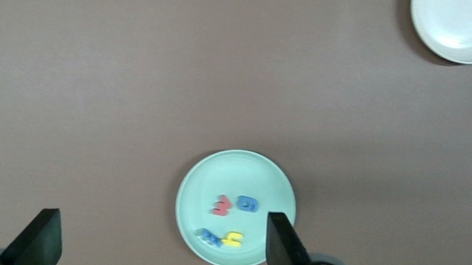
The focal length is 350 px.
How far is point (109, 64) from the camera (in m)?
0.608
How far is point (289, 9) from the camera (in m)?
0.619
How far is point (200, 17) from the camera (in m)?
0.614
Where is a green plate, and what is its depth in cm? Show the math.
Position in the image: (256, 176)
Endpoints: (196, 253), (271, 161)
Apparent span = √((271 − 196)² + (253 − 161)²) = 119 px
Actual span ≈ 19.8 cm
Distance from the camera = focal length × actual span / apparent span = 350 × 19.8 / 119 = 58.2 cm
